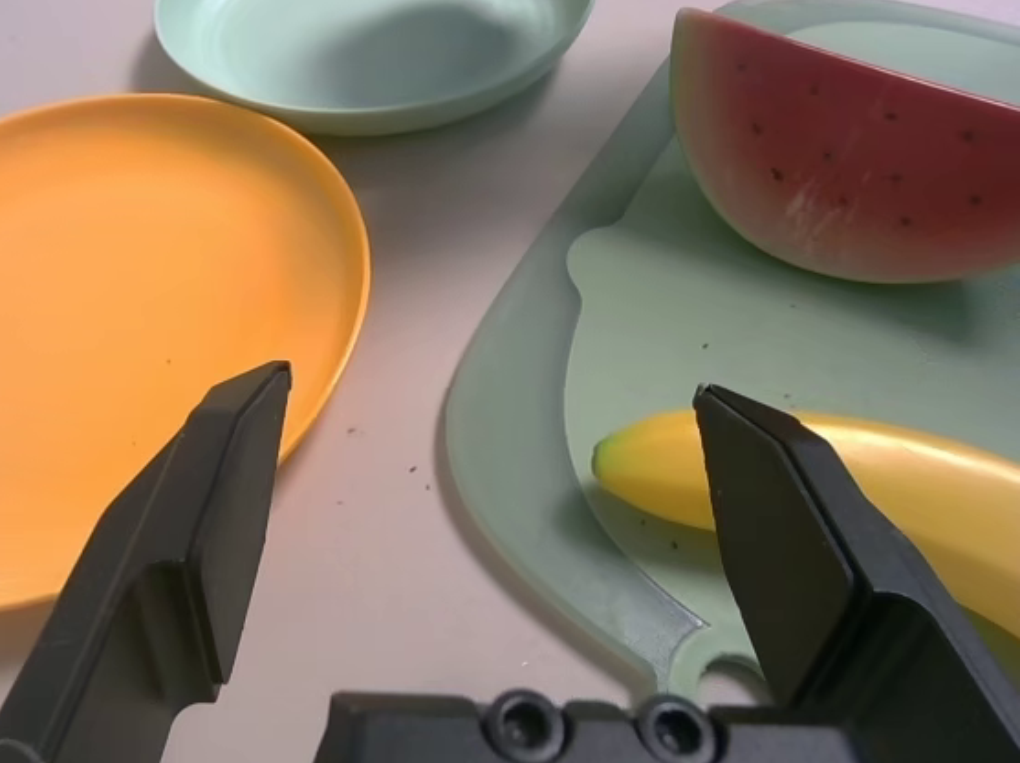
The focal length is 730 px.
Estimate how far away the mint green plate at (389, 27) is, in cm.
32.3
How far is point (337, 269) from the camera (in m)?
0.248
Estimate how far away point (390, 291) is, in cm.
25.4
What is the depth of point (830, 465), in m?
0.095
